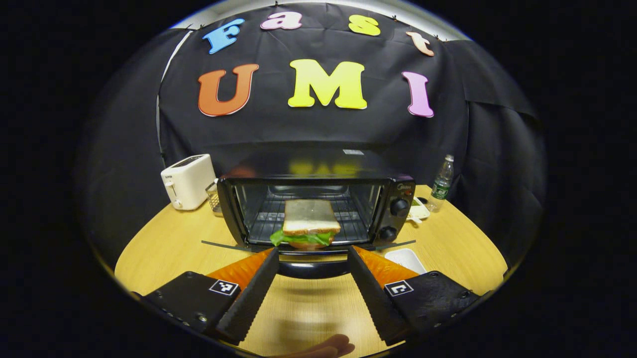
Prompt: Find the depth of the black electric oven at (398, 194).
Response: ~232 millimetres

Prompt: Find the depth of the sandwich at (310, 223).
Response: ~265 millimetres

Prompt: Find the depth of the white toaster at (186, 181).
Response: ~353 millimetres

Prompt: Find the depth of pixel (203, 242).
Response: ~288 millimetres

Prompt: Find the depth of pixel (428, 197).
Response: ~493 millimetres

Prompt: Find the depth of pixel (441, 240).
Response: ~290 millimetres

Prompt: Verify: pixel (308, 163) has smaller depth from the camera than pixel (240, 120). Answer yes or no.
Response: Yes

